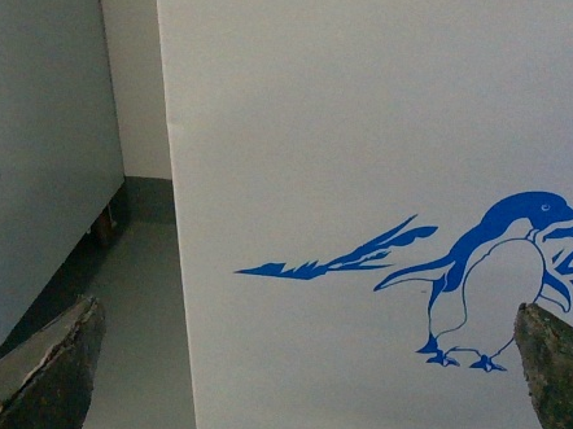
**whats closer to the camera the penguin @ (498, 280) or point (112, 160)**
the penguin @ (498, 280)

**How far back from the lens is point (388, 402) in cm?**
36.8 centimetres

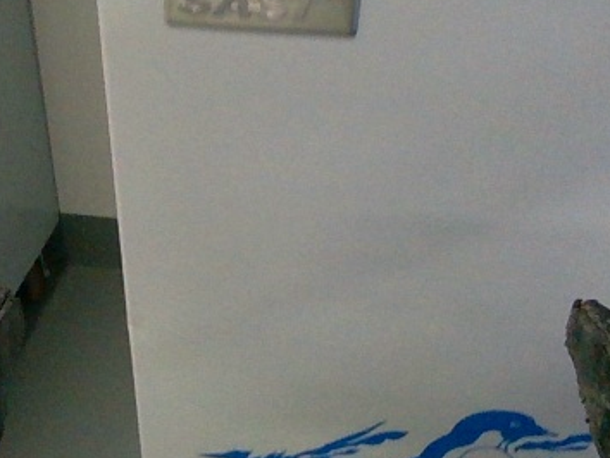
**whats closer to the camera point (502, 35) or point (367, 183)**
point (502, 35)

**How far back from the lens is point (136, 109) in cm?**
27.7 centimetres

